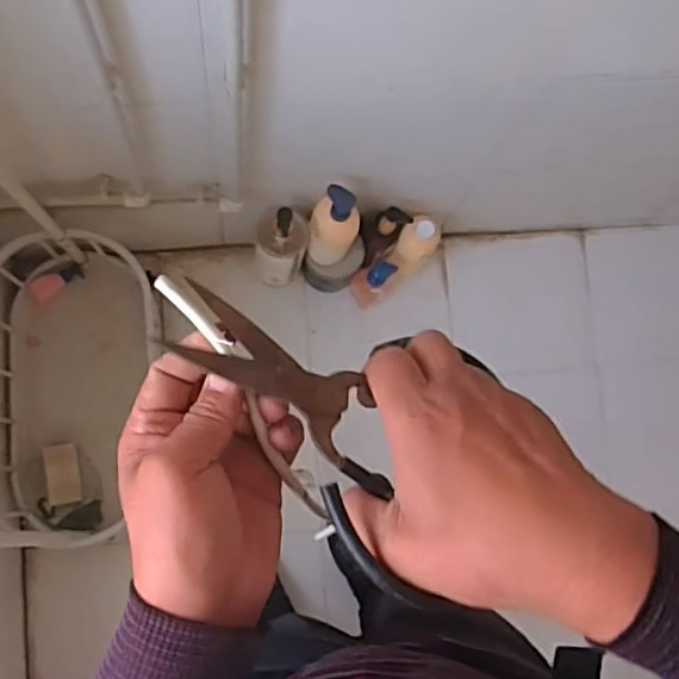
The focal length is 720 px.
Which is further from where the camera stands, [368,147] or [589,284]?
[589,284]

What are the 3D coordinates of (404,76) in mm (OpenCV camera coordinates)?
(90, -387, 1143)

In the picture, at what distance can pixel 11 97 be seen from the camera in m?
0.926

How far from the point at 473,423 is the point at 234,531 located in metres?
0.121

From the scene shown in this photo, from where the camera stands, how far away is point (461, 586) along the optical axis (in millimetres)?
309

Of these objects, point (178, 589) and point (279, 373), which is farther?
point (279, 373)

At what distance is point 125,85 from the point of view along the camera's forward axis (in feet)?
2.947

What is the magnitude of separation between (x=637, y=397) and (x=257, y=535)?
152.6 centimetres

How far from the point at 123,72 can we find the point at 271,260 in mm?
560

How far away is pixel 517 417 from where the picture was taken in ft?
1.144

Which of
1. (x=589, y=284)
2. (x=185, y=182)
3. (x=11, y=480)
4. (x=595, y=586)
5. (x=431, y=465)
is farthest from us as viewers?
(x=589, y=284)

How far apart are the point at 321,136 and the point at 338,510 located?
38.65 inches

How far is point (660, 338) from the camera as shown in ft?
5.499

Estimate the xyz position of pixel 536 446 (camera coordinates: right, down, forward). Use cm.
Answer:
(8.7, 5.0, 33.7)

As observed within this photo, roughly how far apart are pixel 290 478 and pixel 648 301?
144.6 centimetres

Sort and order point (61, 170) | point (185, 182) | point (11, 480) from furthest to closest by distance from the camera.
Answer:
point (11, 480) → point (185, 182) → point (61, 170)

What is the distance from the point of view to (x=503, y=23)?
106.6 cm

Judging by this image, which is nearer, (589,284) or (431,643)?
(431,643)

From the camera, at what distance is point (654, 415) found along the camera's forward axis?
1.702m

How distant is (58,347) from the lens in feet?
4.740

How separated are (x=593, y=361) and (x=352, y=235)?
0.657 meters

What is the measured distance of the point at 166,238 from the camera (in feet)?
4.846

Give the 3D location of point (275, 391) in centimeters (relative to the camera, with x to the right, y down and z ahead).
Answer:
(-3.3, 2.7, 35.6)
